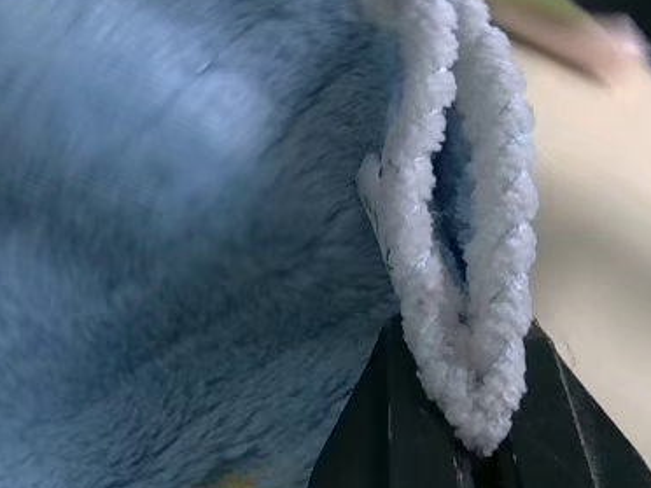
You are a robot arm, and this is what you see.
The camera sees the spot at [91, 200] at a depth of 9 cm.
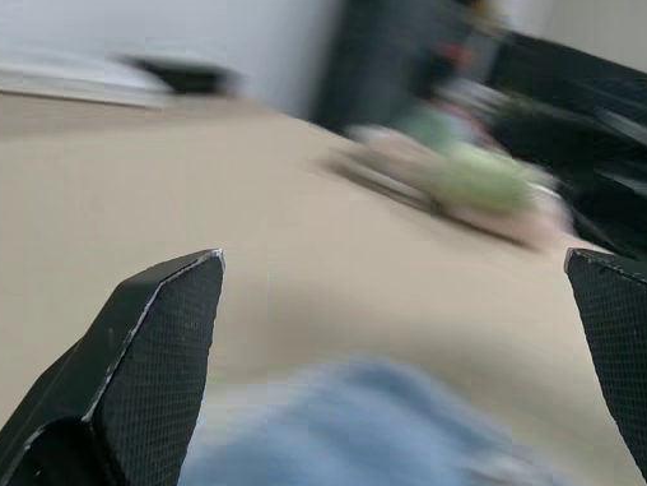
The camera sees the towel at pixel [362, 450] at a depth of 20 cm.
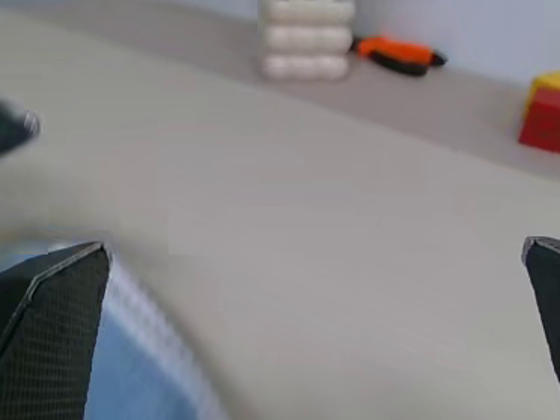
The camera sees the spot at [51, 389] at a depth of 7 cm.
